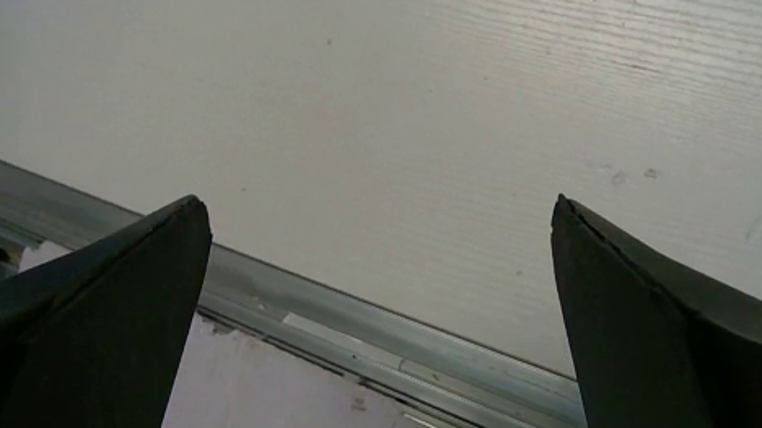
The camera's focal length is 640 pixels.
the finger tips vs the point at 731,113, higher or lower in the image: lower
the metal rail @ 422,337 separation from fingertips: 0.209 m
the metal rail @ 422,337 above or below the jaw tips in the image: below
